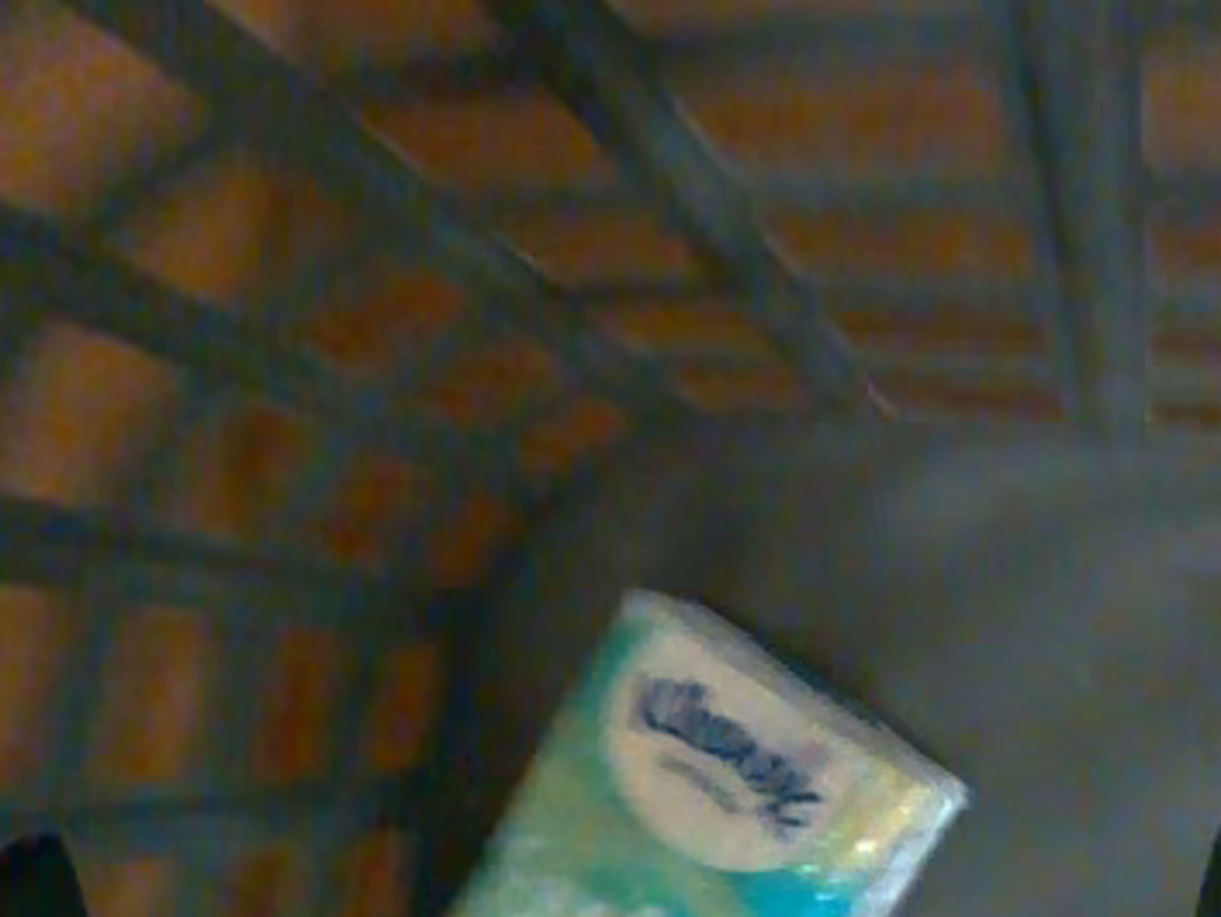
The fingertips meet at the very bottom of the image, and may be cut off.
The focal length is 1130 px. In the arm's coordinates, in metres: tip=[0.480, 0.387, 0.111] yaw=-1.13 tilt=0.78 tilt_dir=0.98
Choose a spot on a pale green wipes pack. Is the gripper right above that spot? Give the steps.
Pale green wipes pack: at (728, 814)
Going straight down, the gripper lands at: (839, 833)
Offset right in the picture ≈ -0.015 m
Offset up in the picture ≈ 0.001 m
Picture right, in the arm's axes = (cos(yaw), sin(yaw)) = (cos(-1.13), sin(-1.13)) = (0.427, -0.904)
Picture up, in the arm's axes = (-sin(yaw), cos(yaw)) = (0.904, 0.427)
Move = offset right · picture right + offset up · picture up = -0.015 · (0.427, -0.904) + 0.001 · (0.904, 0.427) = (-0.006, 0.014) m
New position = tip + move = (0.480, 0.387) + (-0.006, 0.014) = (0.474, 0.401) m
Distance to move = √((-0.006)² + 0.014²) = 0.015 m
Lined up (within 0.02 m)? 0.015 < 0.02, so yes
